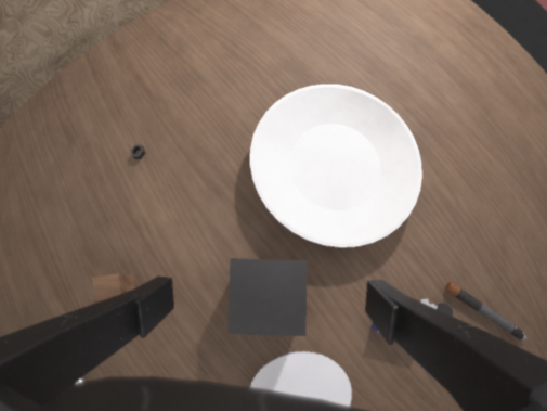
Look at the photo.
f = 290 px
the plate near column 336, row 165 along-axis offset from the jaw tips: 12.0 cm
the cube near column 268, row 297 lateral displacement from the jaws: left 0.2 cm
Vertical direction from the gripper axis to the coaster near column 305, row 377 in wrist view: down
